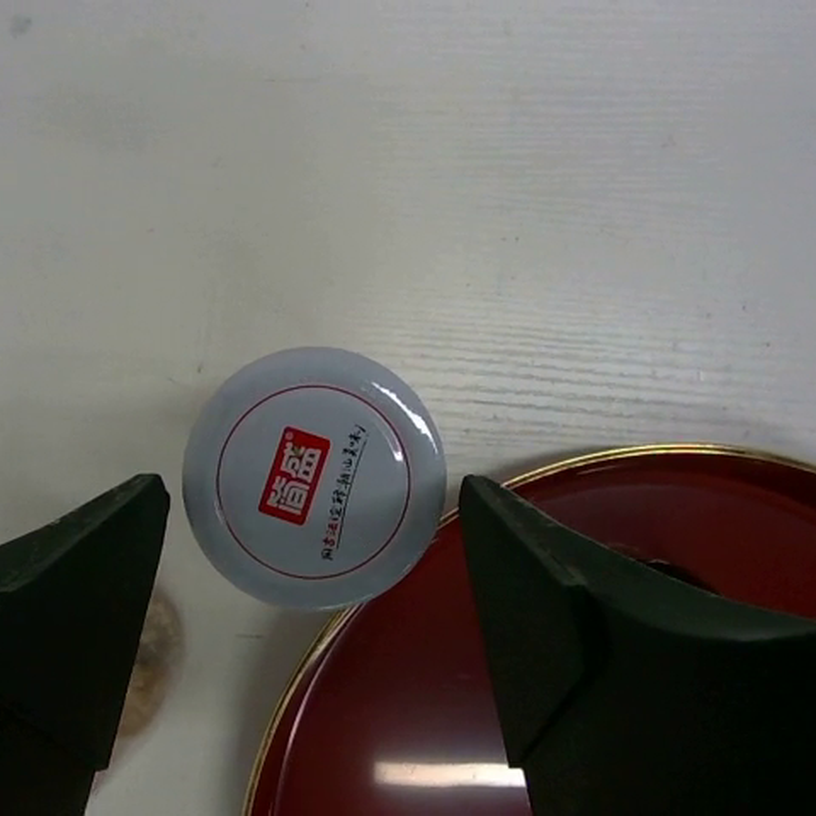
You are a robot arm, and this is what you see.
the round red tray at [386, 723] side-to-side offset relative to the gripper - Right by 0.025 m.
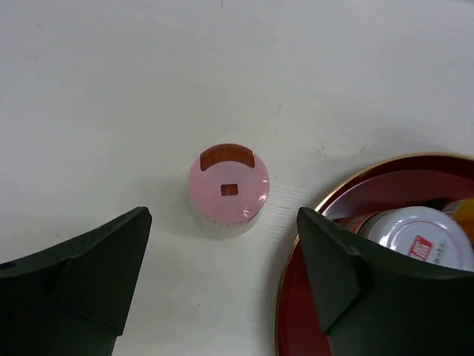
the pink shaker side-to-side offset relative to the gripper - Right by 0.004 m.
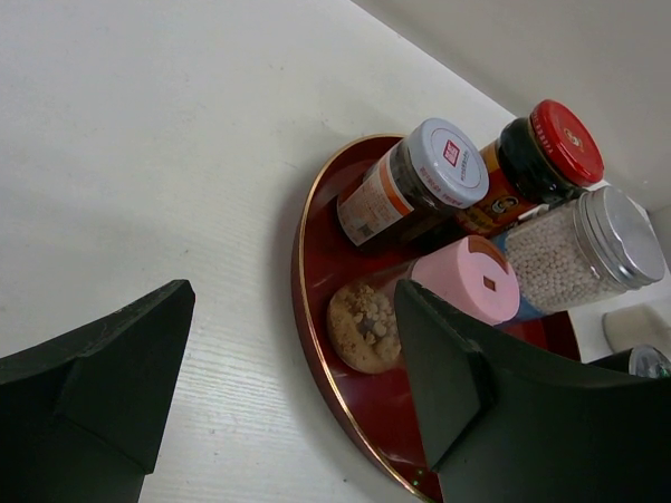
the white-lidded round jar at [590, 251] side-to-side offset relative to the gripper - Right by 0.156 m.
